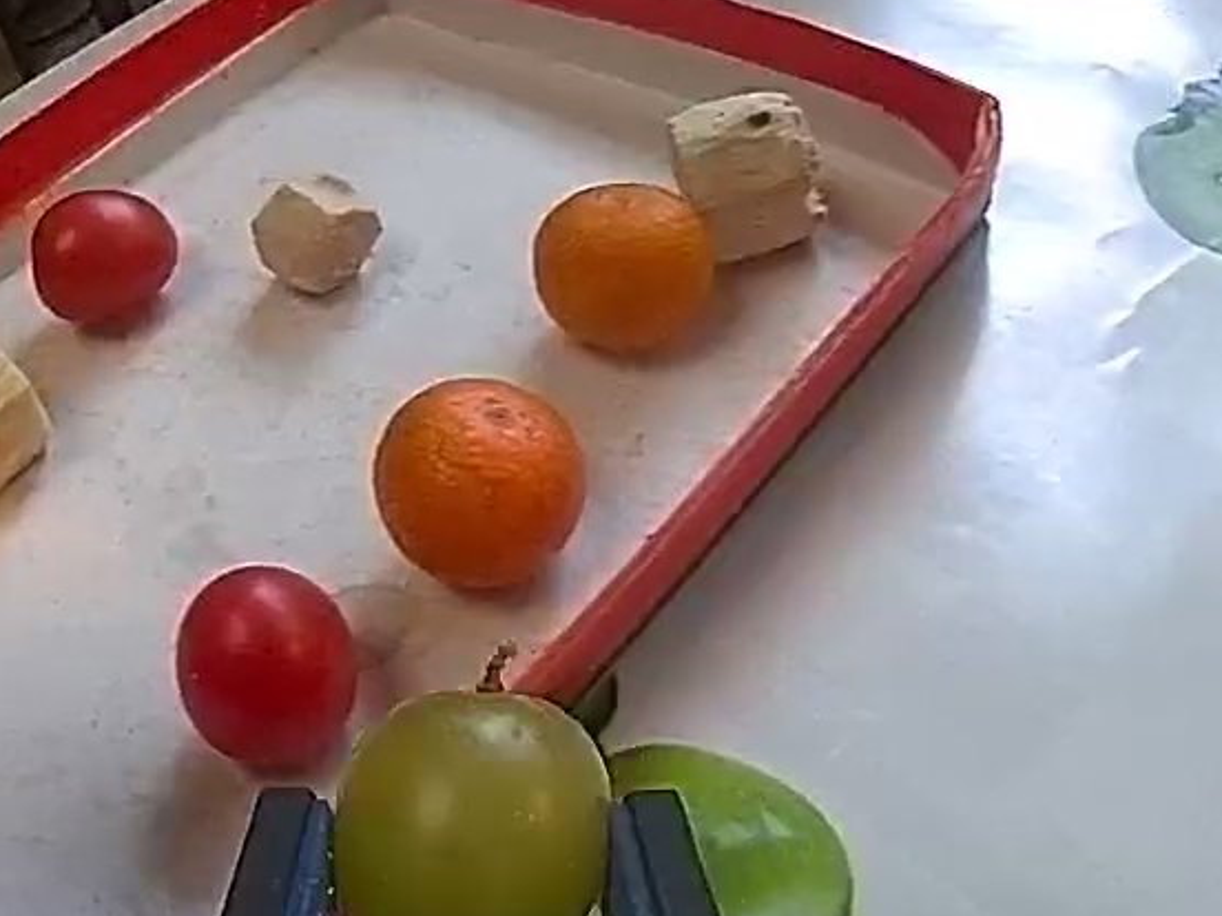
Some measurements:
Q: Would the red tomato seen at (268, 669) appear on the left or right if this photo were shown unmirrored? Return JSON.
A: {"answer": "left"}
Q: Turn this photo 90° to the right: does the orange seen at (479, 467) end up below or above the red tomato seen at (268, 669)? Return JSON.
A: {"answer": "below"}
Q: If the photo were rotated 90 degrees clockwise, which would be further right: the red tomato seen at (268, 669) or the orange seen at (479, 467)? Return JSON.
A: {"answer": "the orange"}
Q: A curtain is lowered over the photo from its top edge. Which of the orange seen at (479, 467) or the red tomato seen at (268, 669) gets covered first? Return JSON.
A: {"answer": "the orange"}
